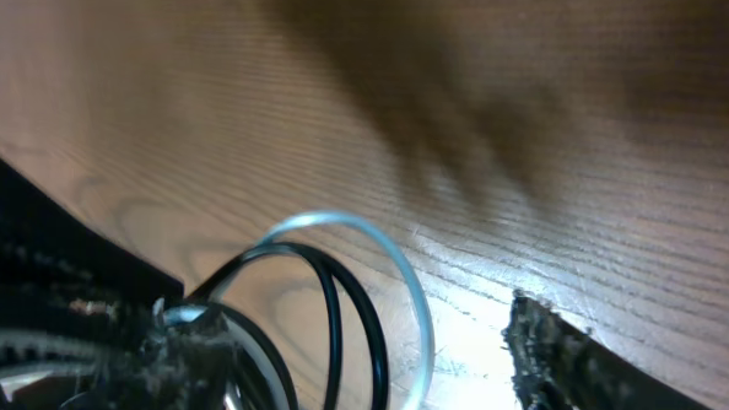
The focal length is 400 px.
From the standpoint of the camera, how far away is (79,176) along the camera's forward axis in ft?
1.321

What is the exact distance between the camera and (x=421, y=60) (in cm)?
17.0

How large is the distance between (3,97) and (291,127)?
0.505 meters

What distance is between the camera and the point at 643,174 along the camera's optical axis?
5.30 inches

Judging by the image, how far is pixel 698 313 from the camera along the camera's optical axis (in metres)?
0.133

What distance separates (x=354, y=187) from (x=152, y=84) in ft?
0.635

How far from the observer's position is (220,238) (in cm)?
28.1

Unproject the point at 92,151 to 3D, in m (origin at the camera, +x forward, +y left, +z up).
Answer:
(0.374, 0.261, 0.051)

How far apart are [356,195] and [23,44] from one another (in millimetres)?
458

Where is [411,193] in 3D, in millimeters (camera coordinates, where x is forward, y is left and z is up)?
(186, -22, 5)

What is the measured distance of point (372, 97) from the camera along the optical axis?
0.616 feet

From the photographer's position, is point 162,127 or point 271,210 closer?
point 271,210

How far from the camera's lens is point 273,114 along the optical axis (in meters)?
0.227

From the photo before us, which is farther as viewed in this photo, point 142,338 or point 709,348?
point 709,348

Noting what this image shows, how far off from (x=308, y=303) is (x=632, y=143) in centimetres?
18.3

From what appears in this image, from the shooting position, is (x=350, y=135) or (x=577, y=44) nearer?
(x=577, y=44)

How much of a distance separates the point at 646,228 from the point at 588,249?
2.0 cm

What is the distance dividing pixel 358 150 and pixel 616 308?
12.6 cm

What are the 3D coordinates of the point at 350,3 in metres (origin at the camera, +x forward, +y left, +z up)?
(0.184, 0.007, 0.094)

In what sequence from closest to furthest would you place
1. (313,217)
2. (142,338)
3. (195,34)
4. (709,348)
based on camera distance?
(142,338), (709,348), (313,217), (195,34)

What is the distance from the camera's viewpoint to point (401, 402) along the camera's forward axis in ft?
0.704

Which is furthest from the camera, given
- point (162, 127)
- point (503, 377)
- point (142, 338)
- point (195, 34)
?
point (162, 127)

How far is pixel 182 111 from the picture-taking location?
27.7cm
